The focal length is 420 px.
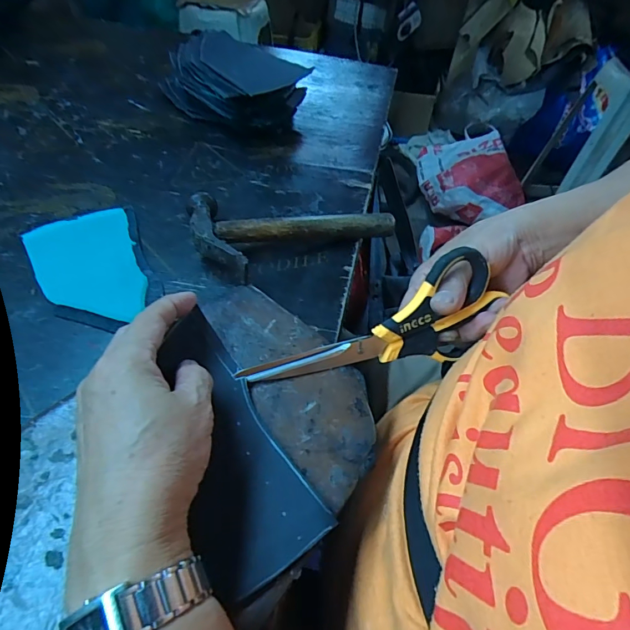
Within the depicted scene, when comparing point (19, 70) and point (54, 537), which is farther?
point (19, 70)

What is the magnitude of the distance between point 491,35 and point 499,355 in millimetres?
1898

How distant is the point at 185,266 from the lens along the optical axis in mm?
366

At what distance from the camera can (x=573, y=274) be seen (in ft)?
0.62

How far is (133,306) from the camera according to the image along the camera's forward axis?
33.0 centimetres

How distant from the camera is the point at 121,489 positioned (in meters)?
0.17

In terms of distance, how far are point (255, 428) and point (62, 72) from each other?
2.020ft

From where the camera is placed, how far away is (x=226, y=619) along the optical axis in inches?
6.72

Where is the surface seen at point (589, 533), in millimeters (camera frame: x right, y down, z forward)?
(76, 60, 116)

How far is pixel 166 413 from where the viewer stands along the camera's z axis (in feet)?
0.64

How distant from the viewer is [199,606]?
164 millimetres

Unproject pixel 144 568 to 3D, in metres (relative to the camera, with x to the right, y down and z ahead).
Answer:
(-0.065, 0.096, 0.159)

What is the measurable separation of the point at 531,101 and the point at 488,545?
197.9 cm

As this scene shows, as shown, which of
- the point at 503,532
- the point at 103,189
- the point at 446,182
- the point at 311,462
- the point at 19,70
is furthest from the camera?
the point at 446,182

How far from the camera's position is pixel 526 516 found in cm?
13.5

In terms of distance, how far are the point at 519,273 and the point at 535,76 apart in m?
1.73

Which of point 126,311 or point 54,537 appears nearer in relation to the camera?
point 54,537

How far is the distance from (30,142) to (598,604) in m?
0.60

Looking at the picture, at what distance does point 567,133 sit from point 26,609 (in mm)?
1984

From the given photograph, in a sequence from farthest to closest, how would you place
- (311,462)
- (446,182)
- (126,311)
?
(446,182), (126,311), (311,462)

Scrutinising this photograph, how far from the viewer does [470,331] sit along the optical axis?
30.8cm

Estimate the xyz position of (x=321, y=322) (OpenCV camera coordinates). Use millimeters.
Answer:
(5, 6, 337)

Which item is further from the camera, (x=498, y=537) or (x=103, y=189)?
(x=103, y=189)
